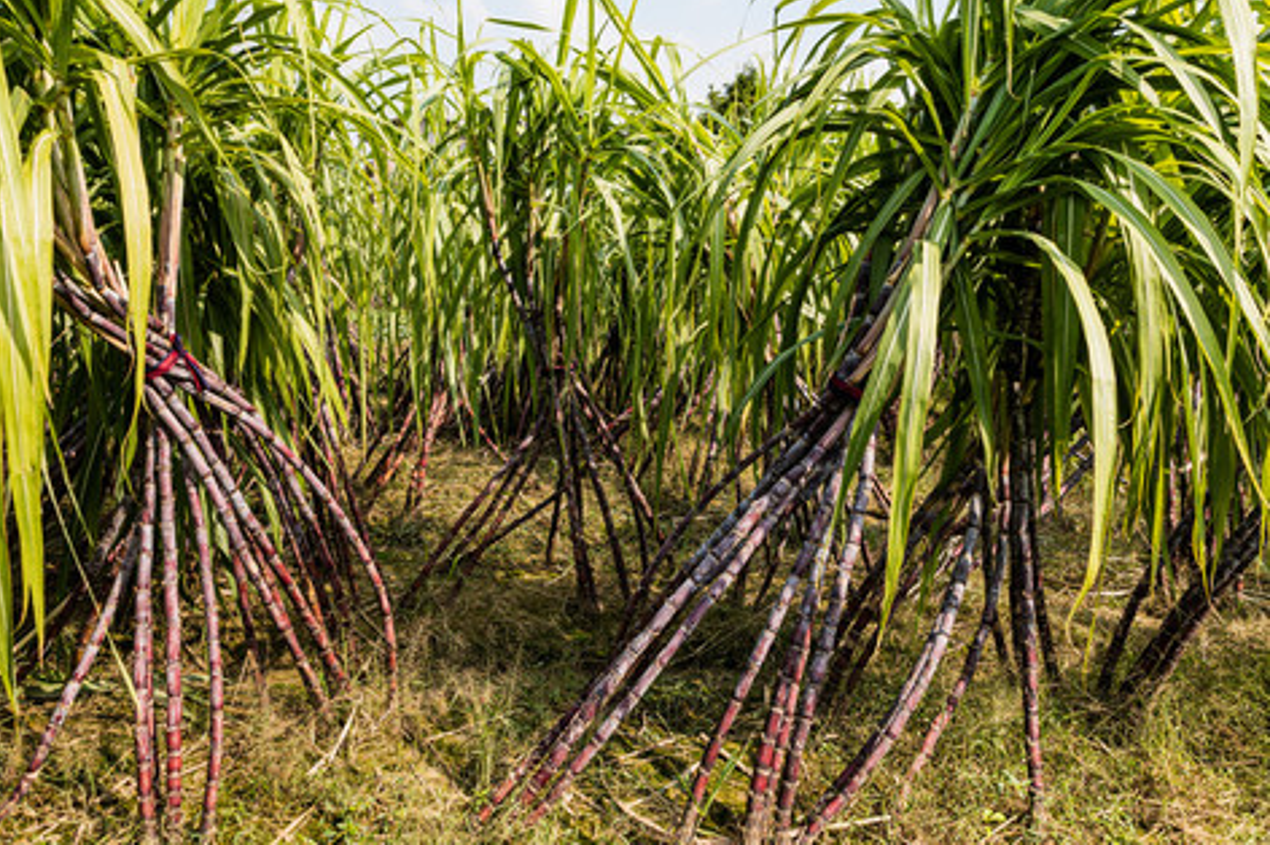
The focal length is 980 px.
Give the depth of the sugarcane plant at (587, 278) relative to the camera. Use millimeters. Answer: 3920 millimeters.
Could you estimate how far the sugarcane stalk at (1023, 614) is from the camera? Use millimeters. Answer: 2815 millimeters.
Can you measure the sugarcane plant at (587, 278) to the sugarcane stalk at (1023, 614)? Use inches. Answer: 76.8 inches.
